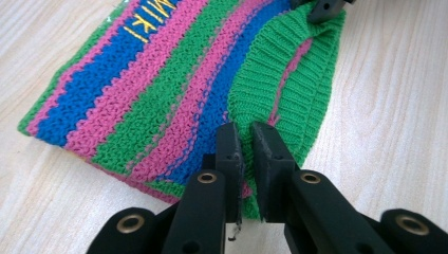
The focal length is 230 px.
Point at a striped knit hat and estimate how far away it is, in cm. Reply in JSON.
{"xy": [159, 95], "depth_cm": 9.6}
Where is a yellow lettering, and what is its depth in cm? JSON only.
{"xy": [142, 20], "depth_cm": 10.6}
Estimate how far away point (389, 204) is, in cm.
11.6
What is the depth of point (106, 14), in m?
0.155
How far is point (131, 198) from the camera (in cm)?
11.6
